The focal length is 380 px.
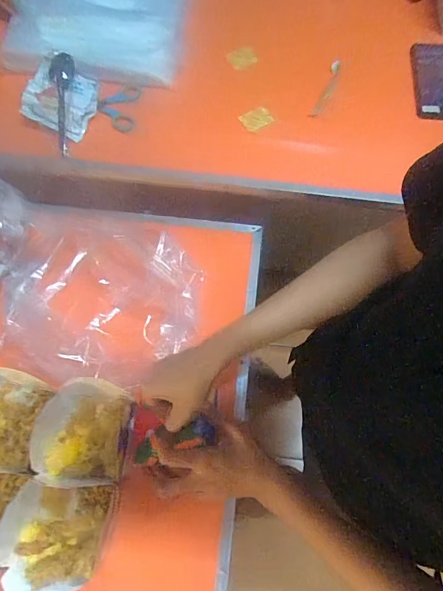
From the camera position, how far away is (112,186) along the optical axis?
64.1cm

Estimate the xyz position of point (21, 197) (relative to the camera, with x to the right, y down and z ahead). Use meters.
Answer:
(-0.320, -0.154, 0.636)

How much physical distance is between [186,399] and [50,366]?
9.11 inches

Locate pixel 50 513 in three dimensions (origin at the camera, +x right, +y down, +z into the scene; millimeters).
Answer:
(-216, 278, 470)

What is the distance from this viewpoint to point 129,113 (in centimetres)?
65.3

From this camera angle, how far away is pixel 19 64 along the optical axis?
67.2cm

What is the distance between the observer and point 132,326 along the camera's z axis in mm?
599

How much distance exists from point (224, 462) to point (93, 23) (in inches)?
27.17

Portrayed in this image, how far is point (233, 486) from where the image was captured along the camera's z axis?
43.2 cm

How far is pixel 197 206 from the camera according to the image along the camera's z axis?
654 millimetres

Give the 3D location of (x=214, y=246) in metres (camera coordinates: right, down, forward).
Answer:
(-0.011, -0.082, 0.670)

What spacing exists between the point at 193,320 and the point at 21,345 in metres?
0.251

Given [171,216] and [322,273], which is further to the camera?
[171,216]

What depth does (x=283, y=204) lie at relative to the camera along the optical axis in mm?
626

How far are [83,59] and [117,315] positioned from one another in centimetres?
40.6

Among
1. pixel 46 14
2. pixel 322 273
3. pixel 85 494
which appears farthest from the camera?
pixel 46 14

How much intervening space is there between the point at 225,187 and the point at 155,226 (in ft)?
0.472

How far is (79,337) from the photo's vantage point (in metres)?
0.578

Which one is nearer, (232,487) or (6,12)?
(232,487)

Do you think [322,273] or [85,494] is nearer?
[322,273]

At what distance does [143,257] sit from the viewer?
619mm

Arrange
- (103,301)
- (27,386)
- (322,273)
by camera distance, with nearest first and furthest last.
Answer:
(322,273)
(27,386)
(103,301)

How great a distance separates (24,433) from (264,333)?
31.2 centimetres
